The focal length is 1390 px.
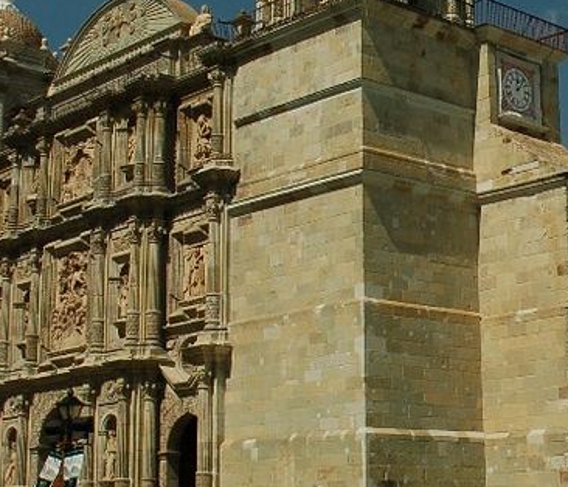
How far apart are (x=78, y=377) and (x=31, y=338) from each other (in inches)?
152

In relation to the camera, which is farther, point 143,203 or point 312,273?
point 143,203

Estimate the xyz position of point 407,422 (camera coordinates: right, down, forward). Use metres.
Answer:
(2.50, 3.62, 28.08)

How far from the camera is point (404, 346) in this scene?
93.0 ft

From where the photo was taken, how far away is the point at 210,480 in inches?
1221

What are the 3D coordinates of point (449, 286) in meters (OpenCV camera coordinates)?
(3.54, 0.92, 29.63)

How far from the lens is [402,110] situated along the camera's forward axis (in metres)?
29.8

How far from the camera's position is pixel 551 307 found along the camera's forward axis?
93.2ft

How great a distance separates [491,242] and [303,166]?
4.43m

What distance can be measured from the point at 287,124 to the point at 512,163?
16.6 feet

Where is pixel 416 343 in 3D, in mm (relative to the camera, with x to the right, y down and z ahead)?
(2737, 2064, 28583)

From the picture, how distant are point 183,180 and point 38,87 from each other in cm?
1256

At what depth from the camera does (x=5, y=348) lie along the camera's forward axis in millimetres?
40213

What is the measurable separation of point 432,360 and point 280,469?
12.7 feet

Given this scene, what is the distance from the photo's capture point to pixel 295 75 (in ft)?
101

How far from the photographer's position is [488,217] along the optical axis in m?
30.3

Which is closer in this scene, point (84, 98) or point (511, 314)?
point (511, 314)

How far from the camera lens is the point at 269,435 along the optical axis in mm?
29495

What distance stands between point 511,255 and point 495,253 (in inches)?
18.1

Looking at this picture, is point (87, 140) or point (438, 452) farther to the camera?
point (87, 140)

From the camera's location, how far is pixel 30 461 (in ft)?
124
